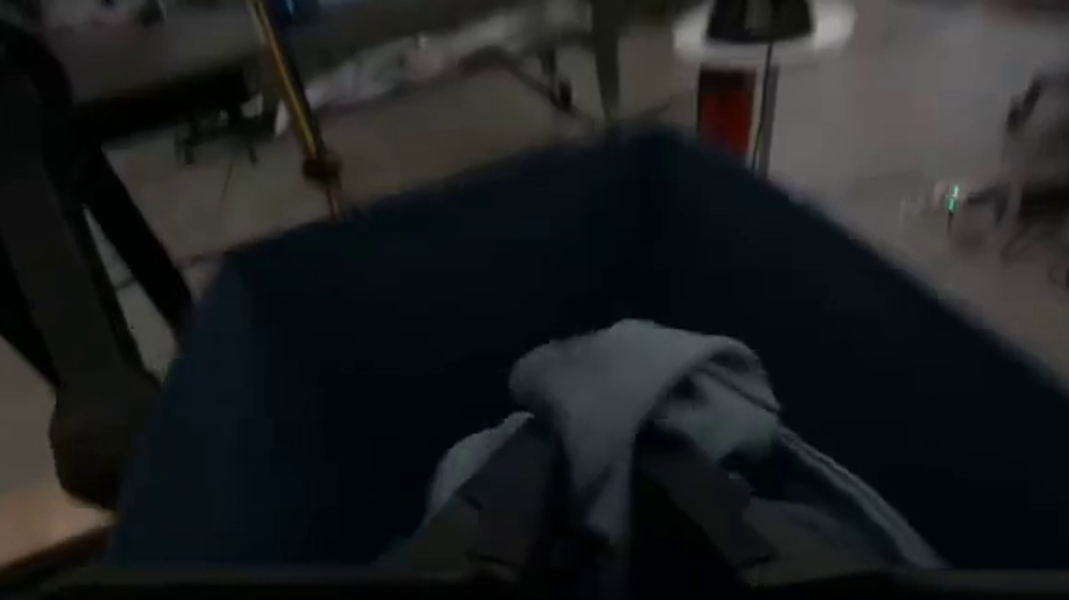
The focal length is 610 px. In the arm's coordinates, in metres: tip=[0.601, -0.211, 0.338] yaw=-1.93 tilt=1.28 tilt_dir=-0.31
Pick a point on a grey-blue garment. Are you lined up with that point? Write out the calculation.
Grey-blue garment: at (634, 374)
Going straight down, the gripper lands at: (583, 441)
Offset right in the image ≈ 0.010 m
Offset up in the image ≈ 0.001 m
Image right, in the arm's axes = (cos(yaw), sin(yaw)) = (cos(-1.93), sin(-1.93)) = (-0.352, -0.936)
Image up, in the arm's axes = (-sin(yaw), cos(yaw)) = (0.936, -0.352)
Move = offset right * image right + offset up * image up = 0.010 * (-0.352, -0.936) + 0.001 * (0.936, -0.352) = (-0.003, -0.010) m
Goal = tip + move = (0.601, -0.211) + (-0.003, -0.010) = (0.598, -0.221) m
Distance to move = sqrt((-0.003)^2 + (-0.010)^2) = 0.010 m
Lined up (within 0.02 m)? 0.010 < 0.02, so yes
